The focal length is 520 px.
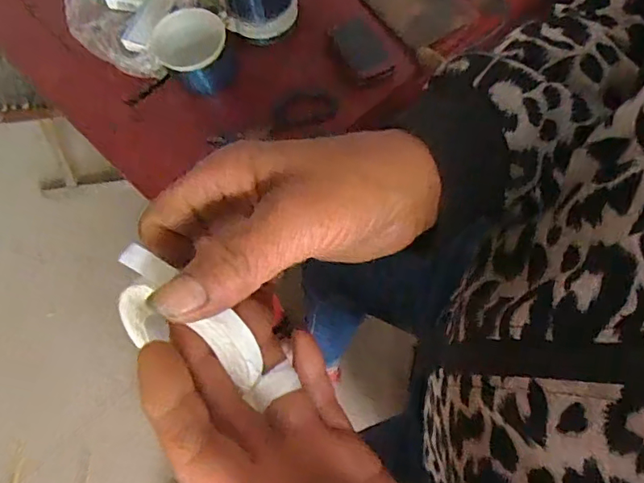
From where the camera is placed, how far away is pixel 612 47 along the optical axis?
25.7cm

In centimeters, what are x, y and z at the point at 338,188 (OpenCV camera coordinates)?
(0.7, -2.0, 20.0)

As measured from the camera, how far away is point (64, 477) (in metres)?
1.136

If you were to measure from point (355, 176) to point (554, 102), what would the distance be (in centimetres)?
10.5

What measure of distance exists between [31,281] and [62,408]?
1.112 ft

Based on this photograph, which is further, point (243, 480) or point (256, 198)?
point (256, 198)

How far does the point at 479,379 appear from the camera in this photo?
0.764ft

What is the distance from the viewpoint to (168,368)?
192 millimetres

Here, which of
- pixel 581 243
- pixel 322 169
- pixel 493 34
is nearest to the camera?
pixel 322 169

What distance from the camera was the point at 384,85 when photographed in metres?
0.763

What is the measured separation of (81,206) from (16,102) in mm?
306

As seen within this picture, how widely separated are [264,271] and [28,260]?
54.35 inches

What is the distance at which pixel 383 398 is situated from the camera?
1055mm

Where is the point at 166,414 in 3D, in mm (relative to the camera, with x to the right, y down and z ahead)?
(-54, 62, 183)

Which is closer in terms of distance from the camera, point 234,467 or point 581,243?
point 234,467

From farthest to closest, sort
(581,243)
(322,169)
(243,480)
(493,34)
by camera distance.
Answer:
(493,34) → (581,243) → (322,169) → (243,480)

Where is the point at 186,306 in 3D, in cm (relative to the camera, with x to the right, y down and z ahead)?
(-4.7, 2.3, 18.5)

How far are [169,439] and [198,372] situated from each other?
0.093ft

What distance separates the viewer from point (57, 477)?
1.141 metres

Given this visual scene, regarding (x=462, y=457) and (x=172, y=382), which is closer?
(x=172, y=382)

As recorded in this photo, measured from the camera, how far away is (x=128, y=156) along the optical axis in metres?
0.750

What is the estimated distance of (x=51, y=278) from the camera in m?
1.329

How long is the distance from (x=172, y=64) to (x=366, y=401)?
0.715 m
